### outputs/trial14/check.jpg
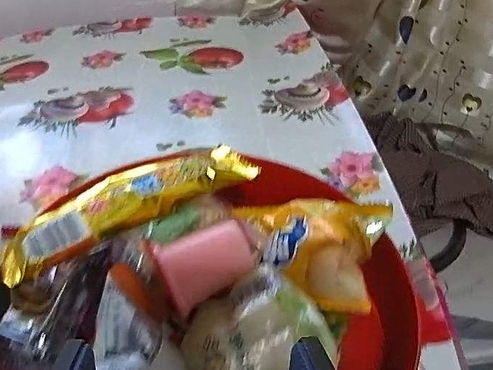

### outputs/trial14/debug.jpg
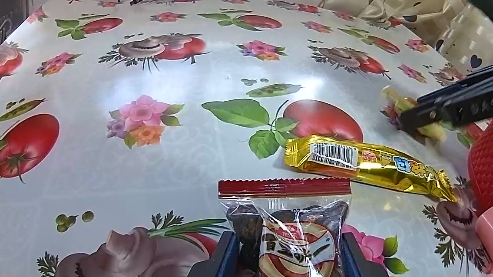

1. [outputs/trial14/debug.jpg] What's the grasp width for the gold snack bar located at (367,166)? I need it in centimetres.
To grasp the gold snack bar located at (367,166), the gripper must open about 2.8 centimeters.
